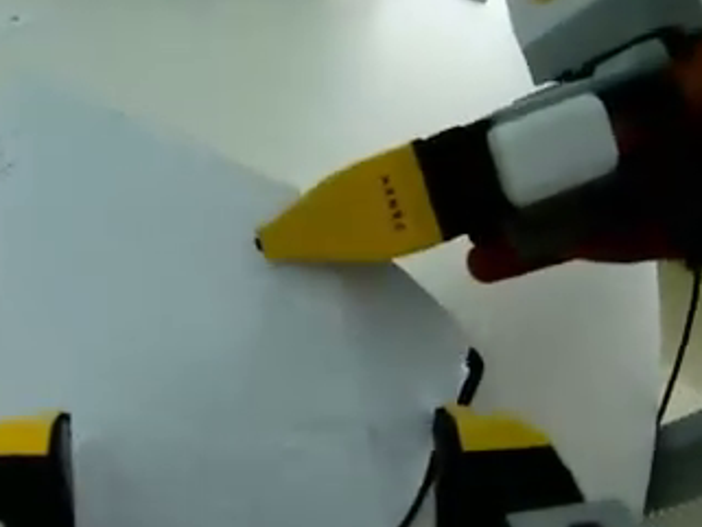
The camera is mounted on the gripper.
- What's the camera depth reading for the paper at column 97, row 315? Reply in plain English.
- Approximately 15.2 centimeters.
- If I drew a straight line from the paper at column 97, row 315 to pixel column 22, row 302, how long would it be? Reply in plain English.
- 3.3 centimeters
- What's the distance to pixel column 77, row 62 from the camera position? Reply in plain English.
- It's 28.1 centimeters away.
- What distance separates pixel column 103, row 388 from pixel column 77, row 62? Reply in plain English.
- My estimate is 27.5 centimeters.
